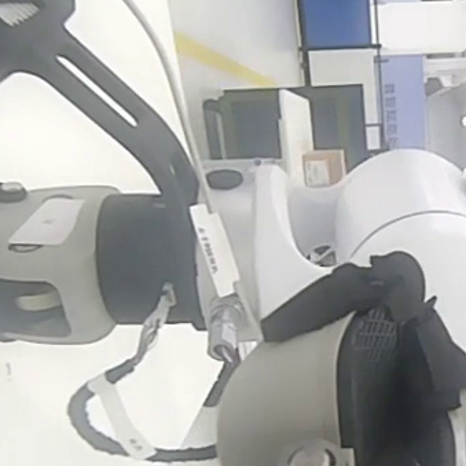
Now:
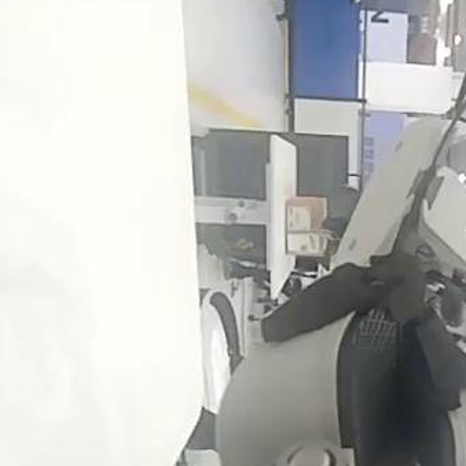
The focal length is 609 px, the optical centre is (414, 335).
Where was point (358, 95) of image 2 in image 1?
[372, 41]
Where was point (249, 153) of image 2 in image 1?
[262, 112]
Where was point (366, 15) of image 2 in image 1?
out of view
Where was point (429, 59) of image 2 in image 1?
out of view
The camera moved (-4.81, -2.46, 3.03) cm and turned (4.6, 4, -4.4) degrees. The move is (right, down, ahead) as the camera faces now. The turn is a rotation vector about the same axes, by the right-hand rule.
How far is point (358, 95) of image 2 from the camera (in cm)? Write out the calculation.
In image 1: (372, 41)
Lens distortion: small
Without the rotation = (372, 41) rotated by (-4.6, -4, 4.4) degrees = (352, 94)
Shift in x = 352 − 358 = -6 px, too small to triangulate
Depth ≈ 574.8 cm
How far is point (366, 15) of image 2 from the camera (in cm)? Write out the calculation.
In image 1: out of view, so can't triangulate
Depth ≈ 557.9 cm
